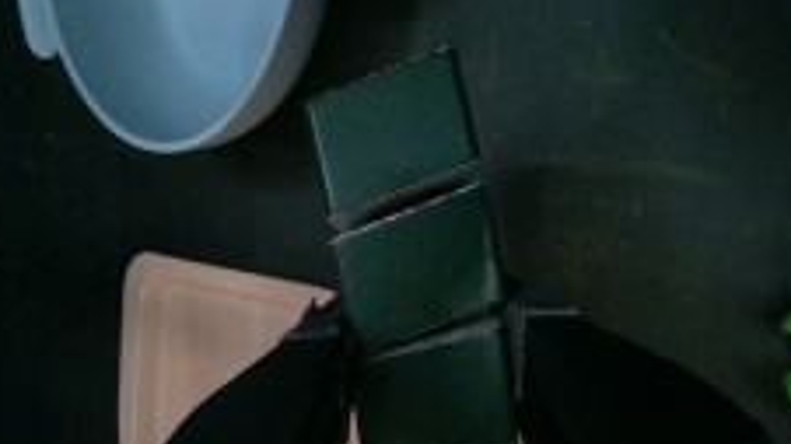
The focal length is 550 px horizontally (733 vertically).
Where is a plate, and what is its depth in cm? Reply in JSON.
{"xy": [229, 323], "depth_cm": 24.2}
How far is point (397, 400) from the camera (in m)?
0.12
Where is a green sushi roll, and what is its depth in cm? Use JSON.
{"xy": [414, 288], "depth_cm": 12.0}
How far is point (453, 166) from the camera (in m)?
0.12
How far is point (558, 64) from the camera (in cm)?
19.0
